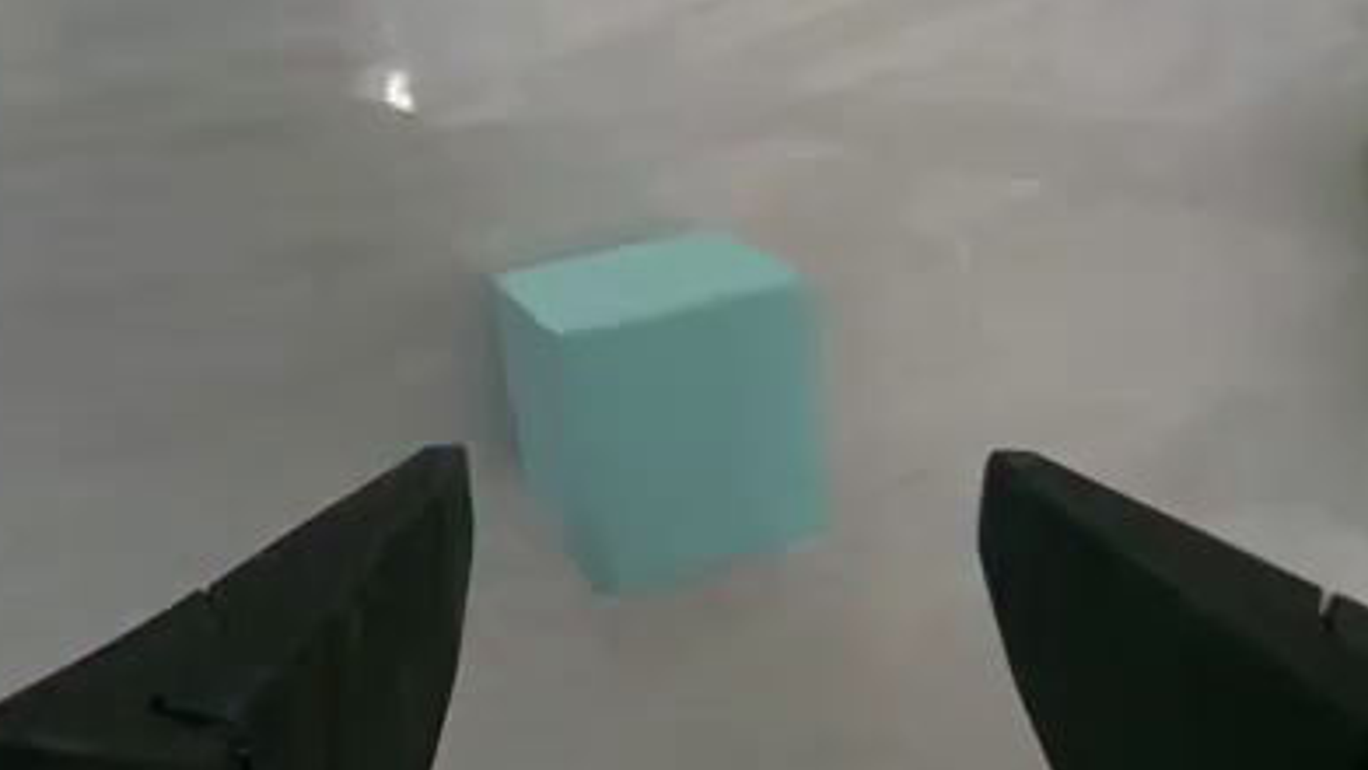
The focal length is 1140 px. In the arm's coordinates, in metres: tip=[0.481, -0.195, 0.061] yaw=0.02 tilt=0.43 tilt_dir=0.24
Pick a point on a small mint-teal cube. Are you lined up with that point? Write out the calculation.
Small mint-teal cube: at (666, 404)
Spot straight below the gripper: (688, 459)
Error right in the picture: about -0.002 m
Error up in the picture: about 0.006 m
Picture right, in the arm's axes = (cos(yaw), sin(yaw)) = (cos(0.02), sin(0.02)) = (1.000, 0.020)
Picture up, in the arm's axes = (-sin(yaw), cos(yaw)) = (-0.020, 1.000)
Move = error right * picture right + error up * picture up = -0.002 * (1.000, 0.020) + 0.006 * (-0.020, 1.000) = (-0.002, 0.006) m
New position = tip + move = (0.481, -0.195) + (-0.002, 0.006) = (0.479, -0.189) m
Length of the move = sqrt((-0.002)^2 + 0.006^2) = 0.006 m
Lined up (within 0.02 m)? 0.006 < 0.02, so yes
